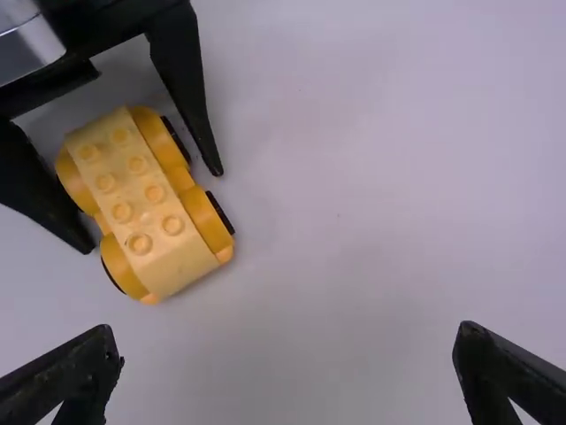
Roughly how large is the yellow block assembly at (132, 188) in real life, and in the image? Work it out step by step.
Real size ≈ 8.7 cm
Edge pixels: (93, 122), (189, 283)
Size in pixels = √((189 − 93)² + (283 − 122)²) = 187 px
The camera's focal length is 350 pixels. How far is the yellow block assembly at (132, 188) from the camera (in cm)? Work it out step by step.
Distance from the camera = focal length × real size / size in pixels = 350 × 8.7 / 187 = 16.3 cm
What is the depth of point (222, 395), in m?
0.177
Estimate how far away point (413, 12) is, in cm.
22.8
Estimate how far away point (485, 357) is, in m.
0.080
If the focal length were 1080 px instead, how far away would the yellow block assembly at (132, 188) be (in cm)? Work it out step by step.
Distance from the camera = focal length × real size / size in pixels = 1080 × 8.7 / 187 = 50.2 cm
